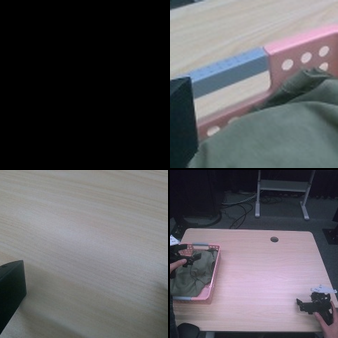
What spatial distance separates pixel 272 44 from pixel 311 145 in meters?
0.074

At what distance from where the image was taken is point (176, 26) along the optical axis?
0.383 meters

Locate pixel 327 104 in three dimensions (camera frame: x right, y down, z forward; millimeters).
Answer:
(49, 14, 205)

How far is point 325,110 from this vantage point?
0.204 metres

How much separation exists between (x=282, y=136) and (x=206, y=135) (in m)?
0.054

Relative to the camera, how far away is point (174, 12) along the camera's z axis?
40.2cm

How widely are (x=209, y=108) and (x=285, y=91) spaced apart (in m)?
0.100

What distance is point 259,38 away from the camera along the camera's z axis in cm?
35.6

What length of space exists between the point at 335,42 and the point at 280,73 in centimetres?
4.6

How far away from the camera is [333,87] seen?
21.3 cm

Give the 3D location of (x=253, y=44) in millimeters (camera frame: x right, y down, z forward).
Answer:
(0, -44, 349)

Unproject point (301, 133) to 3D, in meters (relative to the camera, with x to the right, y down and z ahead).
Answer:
(0.030, 0.031, 0.197)

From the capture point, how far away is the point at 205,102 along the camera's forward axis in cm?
30.4

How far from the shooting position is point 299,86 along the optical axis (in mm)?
220

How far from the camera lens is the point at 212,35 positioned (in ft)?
1.200

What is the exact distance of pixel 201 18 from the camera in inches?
15.40

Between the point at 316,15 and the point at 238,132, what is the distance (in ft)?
0.732
